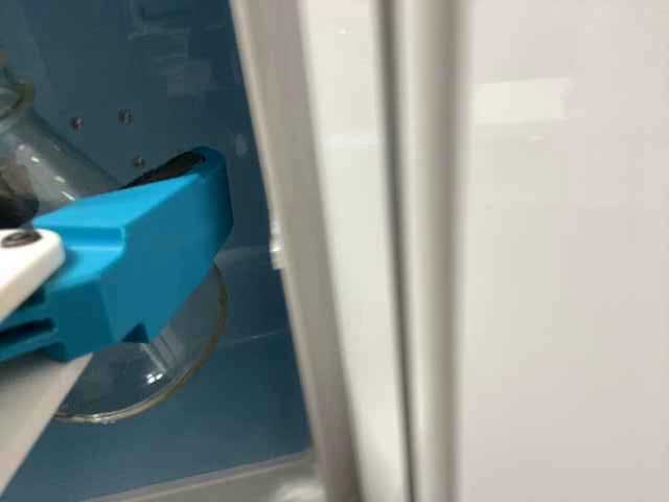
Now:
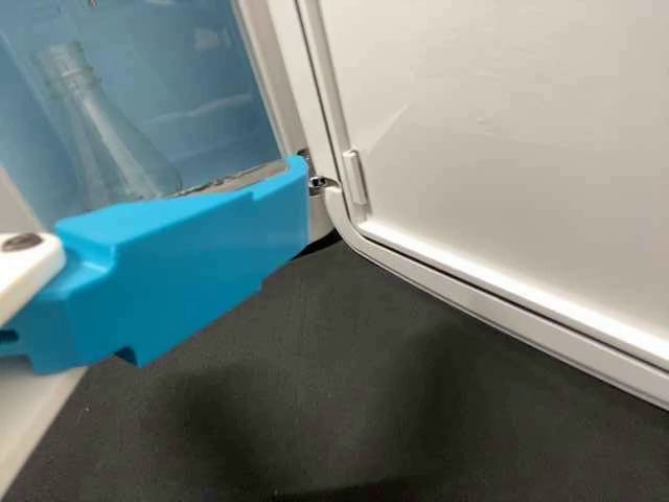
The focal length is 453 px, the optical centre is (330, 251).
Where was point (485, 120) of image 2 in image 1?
out of view
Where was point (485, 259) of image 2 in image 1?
out of view
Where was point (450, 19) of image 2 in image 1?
out of view
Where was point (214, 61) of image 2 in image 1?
[239, 254]
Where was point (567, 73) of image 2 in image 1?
out of view
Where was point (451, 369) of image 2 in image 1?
out of view
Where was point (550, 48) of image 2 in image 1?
out of view
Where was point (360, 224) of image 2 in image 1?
out of view
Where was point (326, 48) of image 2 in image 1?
[445, 475]
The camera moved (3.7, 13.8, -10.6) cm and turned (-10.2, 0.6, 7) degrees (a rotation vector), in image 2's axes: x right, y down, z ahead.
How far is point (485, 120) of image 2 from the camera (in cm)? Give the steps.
In image 1: out of view, so can't triangulate
Depth by eye ≈ 18.4 cm
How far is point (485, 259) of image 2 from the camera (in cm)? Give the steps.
In image 1: out of view, so can't triangulate
Depth by eye ≈ 22.7 cm
